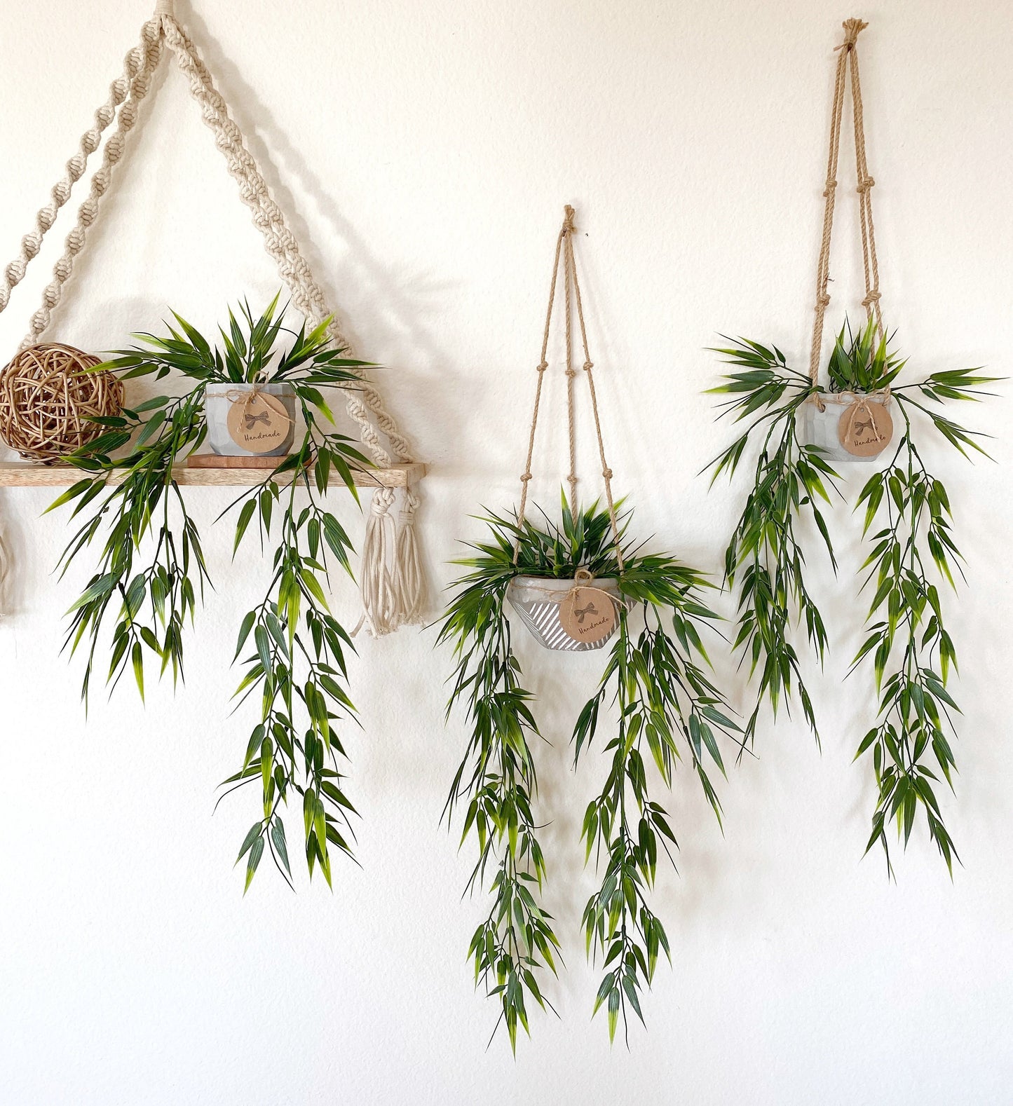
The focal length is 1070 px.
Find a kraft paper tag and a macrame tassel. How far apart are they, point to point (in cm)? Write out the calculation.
Kraft paper tag: pixel (587, 614), depth ≈ 86.5 cm
Macrame tassel: pixel (379, 566), depth ≈ 91.5 cm
Offset in the image plane ≈ 17.8 cm
Depth offset = 91.5 - 86.5 = 5.0 cm
Distance = √(offset in the image plane² + depth offset²) = √(17.8² + 5.0²) = 18.5 cm
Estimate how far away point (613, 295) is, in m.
0.969
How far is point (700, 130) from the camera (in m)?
0.963
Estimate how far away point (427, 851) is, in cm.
100.3
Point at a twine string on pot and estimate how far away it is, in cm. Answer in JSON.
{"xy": [829, 198], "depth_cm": 96.6}
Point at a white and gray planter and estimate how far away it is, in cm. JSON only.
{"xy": [547, 608], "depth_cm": 87.9}
